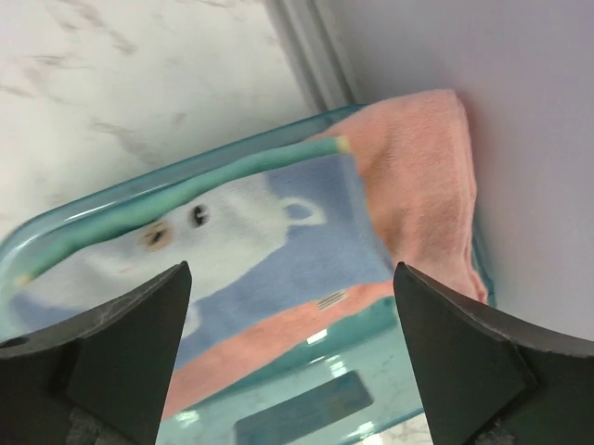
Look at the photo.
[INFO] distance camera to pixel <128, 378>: 0.095 m
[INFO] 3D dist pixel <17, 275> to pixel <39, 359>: 0.243 m
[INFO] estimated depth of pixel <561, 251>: 0.223 m
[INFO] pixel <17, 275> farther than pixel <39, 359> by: 0.190 m
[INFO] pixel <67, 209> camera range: 0.252 m
